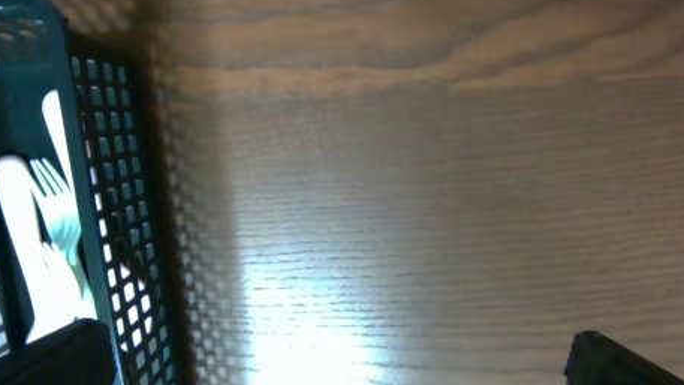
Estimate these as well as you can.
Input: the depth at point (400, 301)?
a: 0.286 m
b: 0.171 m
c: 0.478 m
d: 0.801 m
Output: a
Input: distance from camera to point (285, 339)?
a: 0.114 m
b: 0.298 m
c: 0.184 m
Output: b
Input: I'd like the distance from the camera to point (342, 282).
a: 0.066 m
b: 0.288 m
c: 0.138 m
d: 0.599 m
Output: b
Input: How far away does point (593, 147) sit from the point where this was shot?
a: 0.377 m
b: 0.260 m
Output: b
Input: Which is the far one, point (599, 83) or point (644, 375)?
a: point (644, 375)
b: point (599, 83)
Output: b
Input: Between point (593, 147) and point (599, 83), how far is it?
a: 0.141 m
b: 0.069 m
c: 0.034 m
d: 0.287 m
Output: c
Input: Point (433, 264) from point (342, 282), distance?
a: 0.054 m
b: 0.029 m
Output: a
